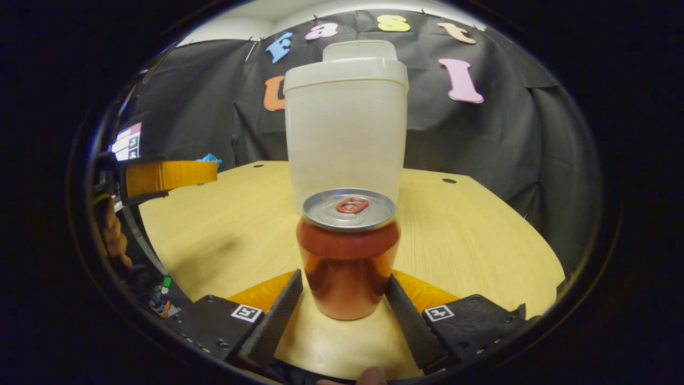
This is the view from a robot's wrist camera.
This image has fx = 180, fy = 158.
the bin at pixel column 346, row 128 distance from viewpoint: 0.230 m.
the orange-red pop can at pixel column 348, row 256 distance from viewpoint: 0.082 m.
the point at column 268, row 309 distance from viewpoint: 0.077 m.
the point at column 473, row 168 distance from viewpoint: 0.591 m.
